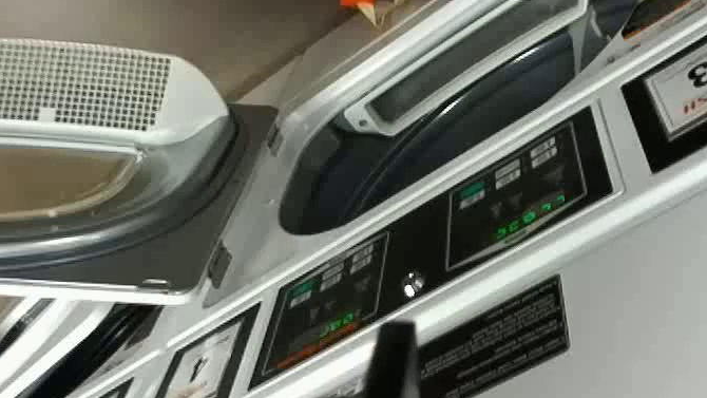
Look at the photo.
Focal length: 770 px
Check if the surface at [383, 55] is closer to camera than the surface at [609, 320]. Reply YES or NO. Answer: NO
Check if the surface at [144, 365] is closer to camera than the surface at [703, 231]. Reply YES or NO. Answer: NO
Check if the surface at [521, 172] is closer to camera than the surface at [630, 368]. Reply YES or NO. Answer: NO
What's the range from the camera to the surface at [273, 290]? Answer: 69.8 cm
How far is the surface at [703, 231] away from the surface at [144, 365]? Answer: 55.8 cm
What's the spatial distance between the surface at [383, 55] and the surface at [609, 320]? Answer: 64.9 cm
